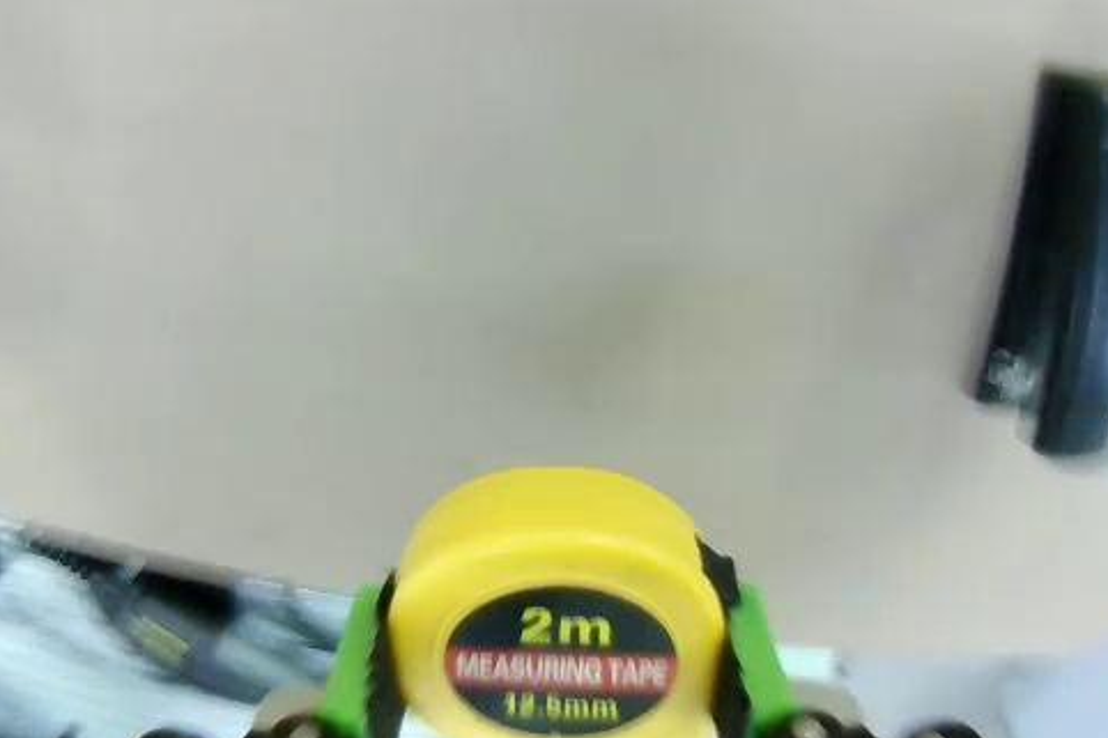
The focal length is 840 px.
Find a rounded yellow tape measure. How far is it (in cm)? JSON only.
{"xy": [555, 610], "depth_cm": 11.9}
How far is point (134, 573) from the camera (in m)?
0.492
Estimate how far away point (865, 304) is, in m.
0.254
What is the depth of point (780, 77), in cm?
21.8
